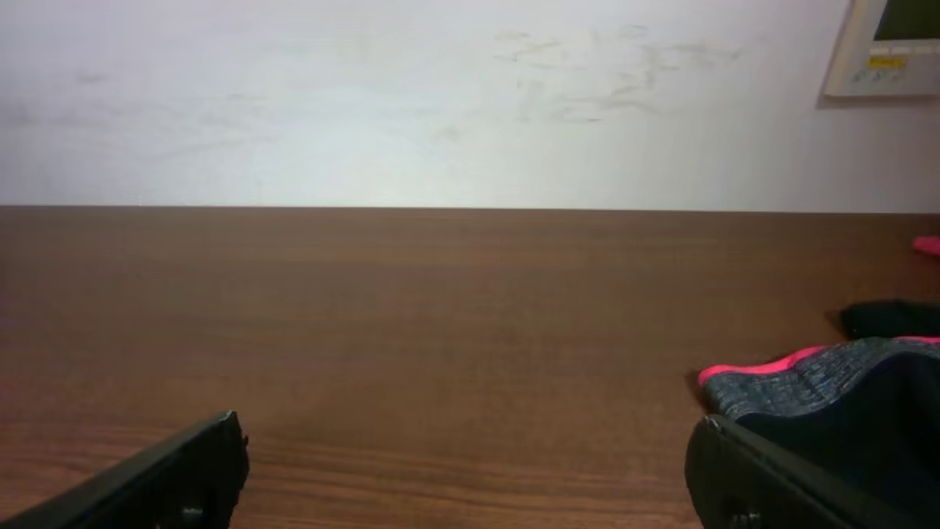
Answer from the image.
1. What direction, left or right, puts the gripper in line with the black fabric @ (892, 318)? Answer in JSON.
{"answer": "right"}
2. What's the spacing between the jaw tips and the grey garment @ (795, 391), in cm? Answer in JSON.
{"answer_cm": 31.5}
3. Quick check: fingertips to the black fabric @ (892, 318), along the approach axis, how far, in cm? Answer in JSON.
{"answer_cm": 25.0}
